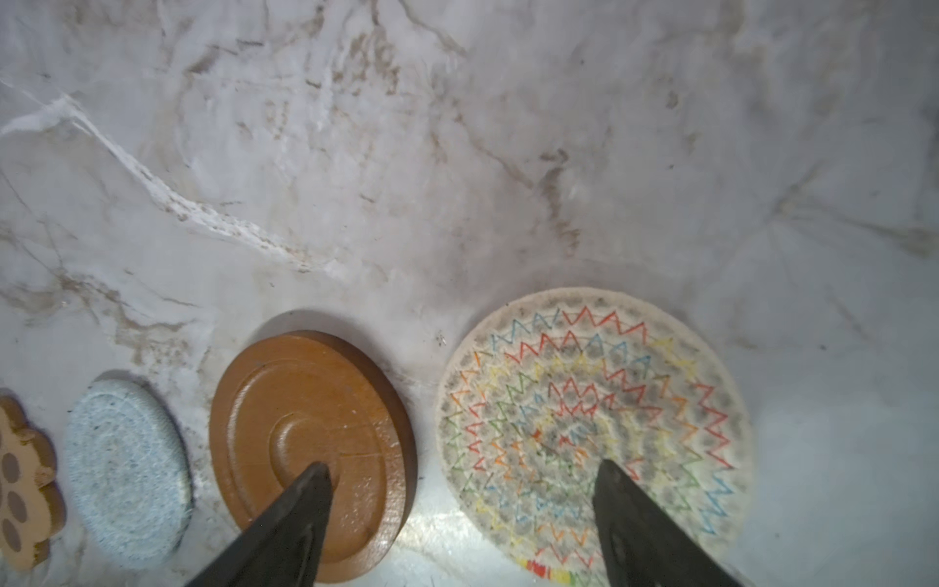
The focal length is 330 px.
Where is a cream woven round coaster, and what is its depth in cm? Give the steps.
Location: (594, 416)
Edges: (441, 454), (749, 418)
Size in the image = √((749 − 441)² + (454 − 418)²) = 310 px
Real size ≈ 10.6 cm
Depth = focal length × real size / size in the image = 330 × 10.6 / 310 = 11.3 cm
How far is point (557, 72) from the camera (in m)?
0.117
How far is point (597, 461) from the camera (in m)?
0.120
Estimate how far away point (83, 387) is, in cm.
21.2
